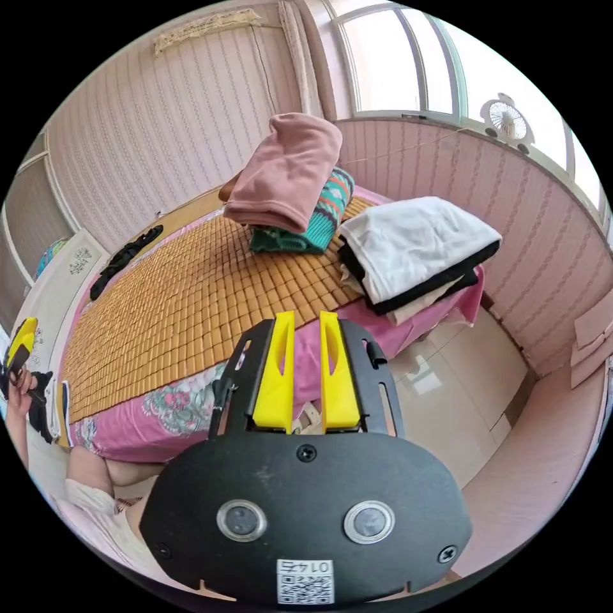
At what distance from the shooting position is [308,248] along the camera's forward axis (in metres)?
0.36

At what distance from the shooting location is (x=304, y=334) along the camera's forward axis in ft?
0.91
